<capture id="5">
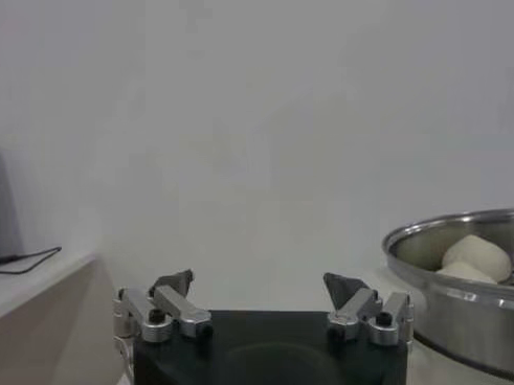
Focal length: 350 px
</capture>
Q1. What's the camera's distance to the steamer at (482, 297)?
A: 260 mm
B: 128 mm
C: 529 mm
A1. A

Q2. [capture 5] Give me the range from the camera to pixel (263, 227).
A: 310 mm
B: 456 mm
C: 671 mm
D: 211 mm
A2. C

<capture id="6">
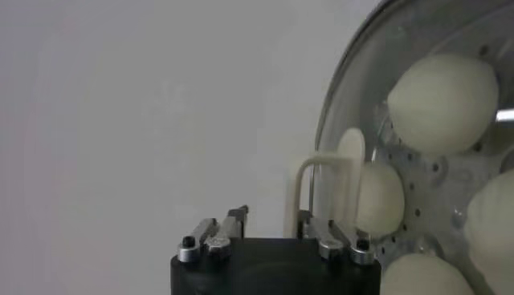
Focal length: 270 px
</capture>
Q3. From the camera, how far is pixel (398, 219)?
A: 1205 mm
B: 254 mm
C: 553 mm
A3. B

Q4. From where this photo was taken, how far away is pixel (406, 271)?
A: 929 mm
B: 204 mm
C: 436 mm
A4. B

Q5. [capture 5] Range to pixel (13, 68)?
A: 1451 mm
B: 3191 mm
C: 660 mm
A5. C

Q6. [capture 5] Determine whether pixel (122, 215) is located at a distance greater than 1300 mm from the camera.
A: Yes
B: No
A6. B

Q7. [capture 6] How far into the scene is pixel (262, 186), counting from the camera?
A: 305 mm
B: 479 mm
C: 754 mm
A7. B

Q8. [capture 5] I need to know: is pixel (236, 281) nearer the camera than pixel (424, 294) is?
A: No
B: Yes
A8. A

